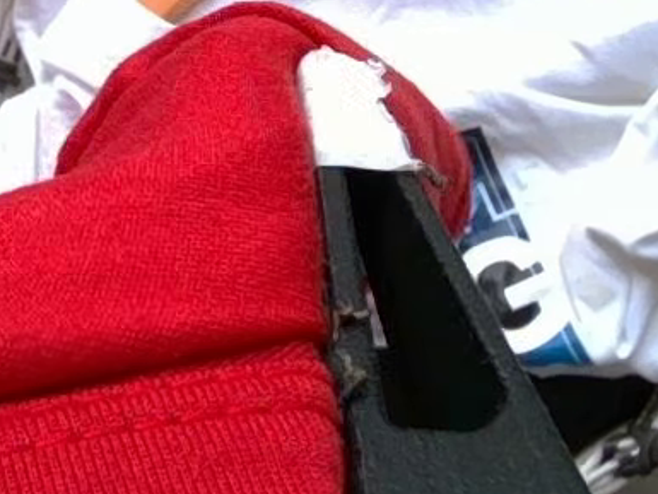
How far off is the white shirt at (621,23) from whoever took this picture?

17.1 inches.

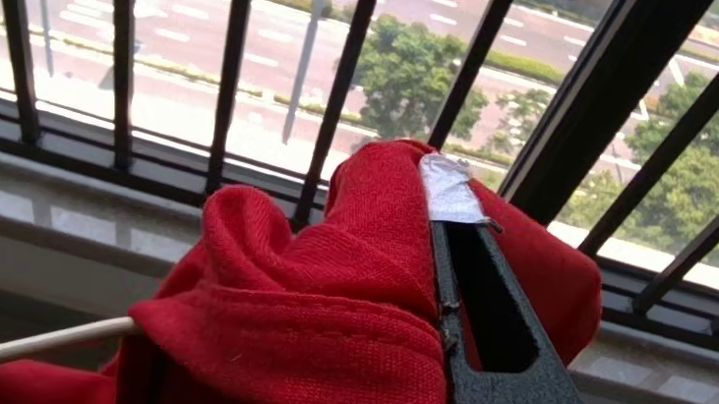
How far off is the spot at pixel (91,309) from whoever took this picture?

39.2 inches.

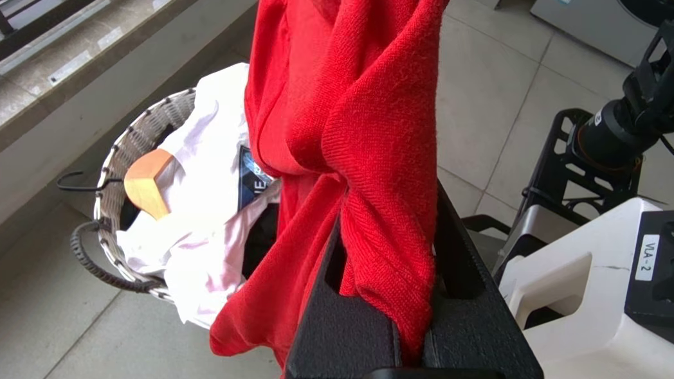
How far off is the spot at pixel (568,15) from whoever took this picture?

53.4 inches.

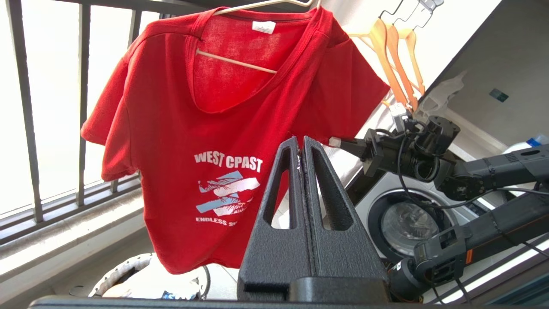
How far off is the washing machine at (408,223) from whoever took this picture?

57.1 inches.

